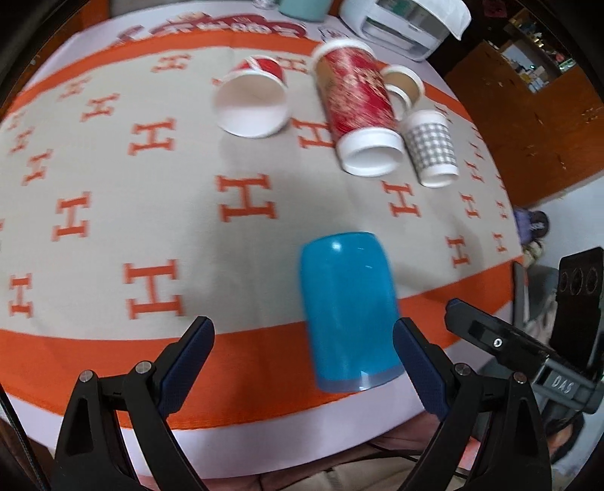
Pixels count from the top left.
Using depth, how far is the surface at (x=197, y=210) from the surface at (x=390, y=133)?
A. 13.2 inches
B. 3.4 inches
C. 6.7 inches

C

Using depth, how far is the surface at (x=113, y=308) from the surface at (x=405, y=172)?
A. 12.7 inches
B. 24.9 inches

A

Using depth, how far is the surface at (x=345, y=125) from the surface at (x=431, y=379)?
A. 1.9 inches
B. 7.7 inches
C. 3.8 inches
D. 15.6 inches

B

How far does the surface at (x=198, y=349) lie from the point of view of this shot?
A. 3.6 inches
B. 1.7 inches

A

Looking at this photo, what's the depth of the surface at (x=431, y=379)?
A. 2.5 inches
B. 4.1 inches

A

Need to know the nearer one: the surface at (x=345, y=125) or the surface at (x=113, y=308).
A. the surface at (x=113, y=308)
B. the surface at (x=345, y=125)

A

